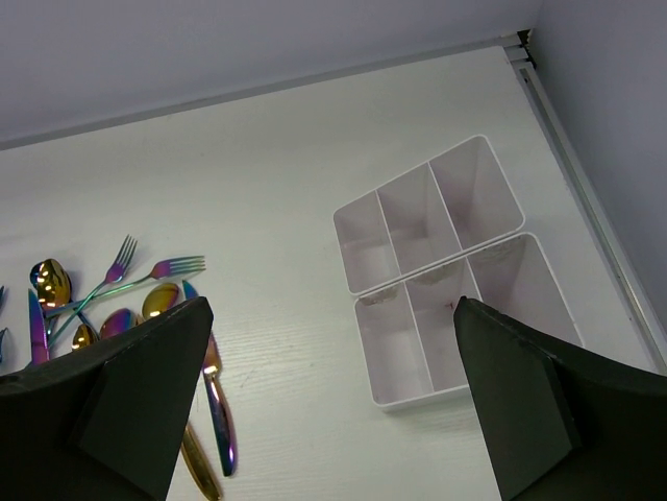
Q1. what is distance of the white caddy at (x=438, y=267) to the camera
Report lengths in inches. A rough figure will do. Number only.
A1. 13

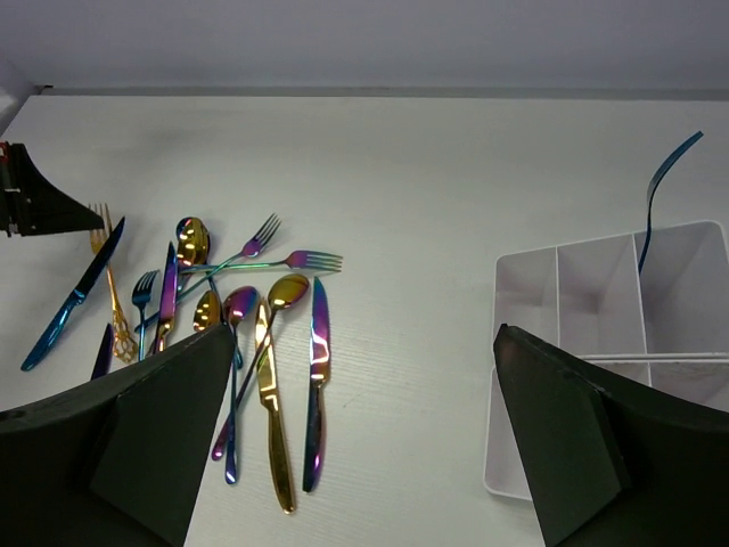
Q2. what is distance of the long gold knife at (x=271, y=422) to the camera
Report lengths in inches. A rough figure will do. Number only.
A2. 17

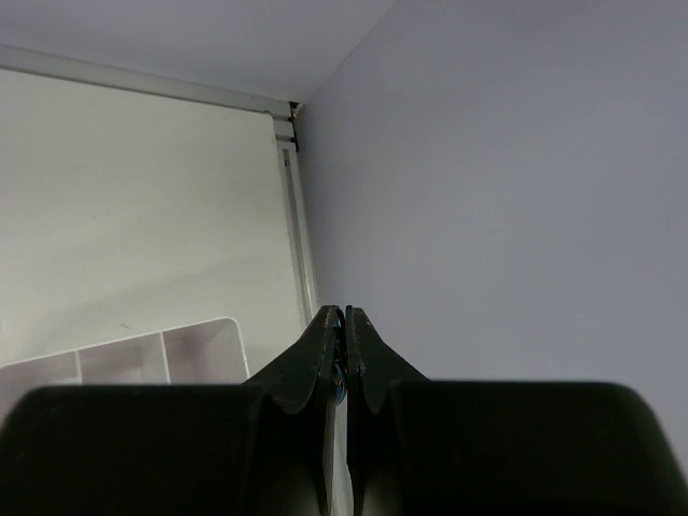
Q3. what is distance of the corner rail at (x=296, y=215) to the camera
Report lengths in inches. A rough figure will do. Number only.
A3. 21

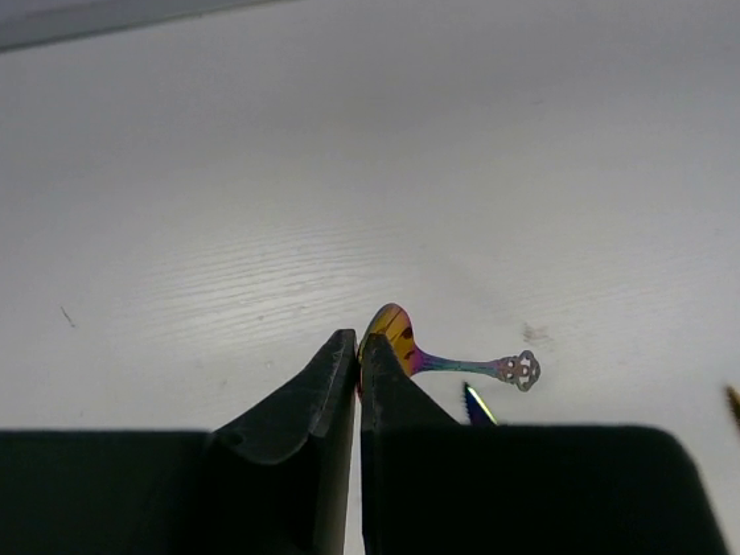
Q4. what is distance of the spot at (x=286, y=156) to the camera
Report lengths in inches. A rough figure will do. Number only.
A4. 13

